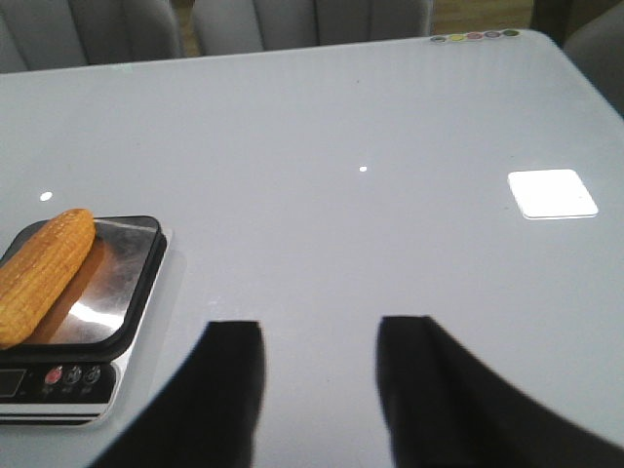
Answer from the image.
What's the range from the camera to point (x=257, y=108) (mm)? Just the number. 660
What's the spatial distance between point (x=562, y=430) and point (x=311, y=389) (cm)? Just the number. 29.2
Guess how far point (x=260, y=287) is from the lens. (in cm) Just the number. 42.2
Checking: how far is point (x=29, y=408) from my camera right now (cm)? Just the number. 33.3
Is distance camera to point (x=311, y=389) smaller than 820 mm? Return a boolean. true
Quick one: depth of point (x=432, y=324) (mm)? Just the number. 112
